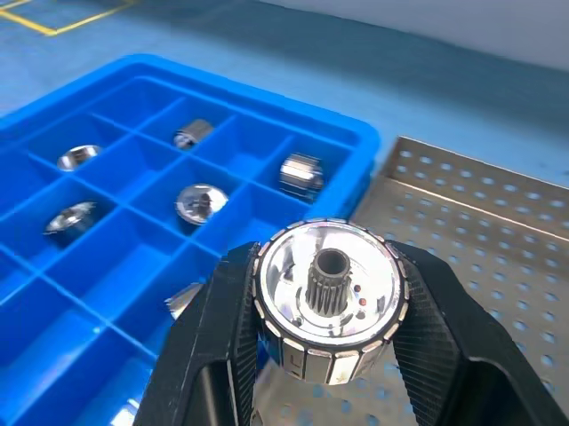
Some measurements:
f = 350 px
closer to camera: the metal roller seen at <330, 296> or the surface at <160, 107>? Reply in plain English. Checking the metal roller seen at <330, 296> against the surface at <160, 107>, the one with less depth is the metal roller seen at <330, 296>.
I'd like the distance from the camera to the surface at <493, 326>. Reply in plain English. The camera is separated from the surface at <493, 326> by 0.062 meters.
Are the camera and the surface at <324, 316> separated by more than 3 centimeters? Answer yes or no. yes
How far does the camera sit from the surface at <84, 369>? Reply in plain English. In camera coordinates, the surface at <84, 369> has a depth of 0.167 meters.
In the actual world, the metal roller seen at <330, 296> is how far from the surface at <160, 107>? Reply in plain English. The 3D distance between the metal roller seen at <330, 296> and the surface at <160, 107> comes to 0.291 meters.
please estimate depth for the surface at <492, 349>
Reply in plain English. The surface at <492, 349> is at a depth of 0.058 meters.
